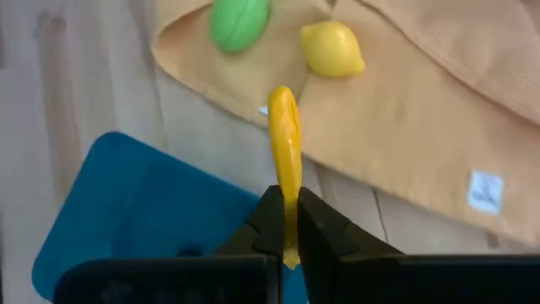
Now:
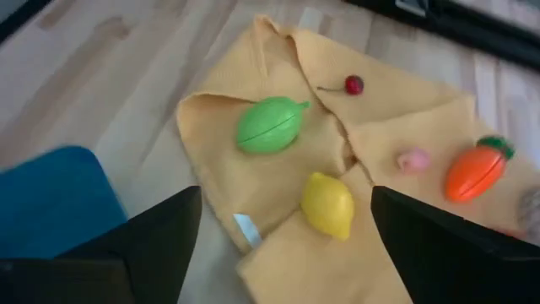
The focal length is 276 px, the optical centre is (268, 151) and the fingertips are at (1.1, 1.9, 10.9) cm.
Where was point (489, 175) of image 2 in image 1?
out of view
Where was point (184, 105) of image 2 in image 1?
[157, 50]
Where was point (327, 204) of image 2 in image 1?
[330, 49]
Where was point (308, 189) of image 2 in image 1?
[306, 46]
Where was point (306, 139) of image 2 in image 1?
[279, 5]
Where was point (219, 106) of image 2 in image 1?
[185, 30]
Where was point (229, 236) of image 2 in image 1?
[267, 127]
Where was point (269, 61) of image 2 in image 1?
out of view
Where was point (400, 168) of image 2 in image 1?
out of view
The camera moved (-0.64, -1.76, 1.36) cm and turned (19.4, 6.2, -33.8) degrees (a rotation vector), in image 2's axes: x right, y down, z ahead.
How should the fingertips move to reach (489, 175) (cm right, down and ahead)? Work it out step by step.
Match in image 1: out of view, so can't triangulate
Depth ≈ 26.5 cm
Right of the camera ≈ 21.5 cm
Down from the camera ≈ 2.3 cm
Offset = (right, down, depth) - fingertips = (21.5, 2.3, 26.5) - (1.1, 1.9, 10.9) = (20.4, 0.4, 15.6) cm
Would closing now pinch that exact spot? no
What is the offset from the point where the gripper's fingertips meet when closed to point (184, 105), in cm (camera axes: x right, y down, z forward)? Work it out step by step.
Match in image 1: (157, 50)
Lens distortion: small, but the parallax is too slight for a reliable depth
Depth ≈ 26.8 cm
Right of the camera = (x - centre x) * depth / focal length = (184 - 268) * 26.8 / 276 = -8.2 cm
Down from the camera = (y - centre y) * depth / focal length = (105 - 151) * 26.8 / 276 = -4.5 cm
Offset = (right, down, depth) - fingertips = (-8.2, -4.5, 26.8) - (1.1, 1.9, 10.9) = (-9.3, -6.4, 15.9) cm
Would closing now pinch that exact spot? no
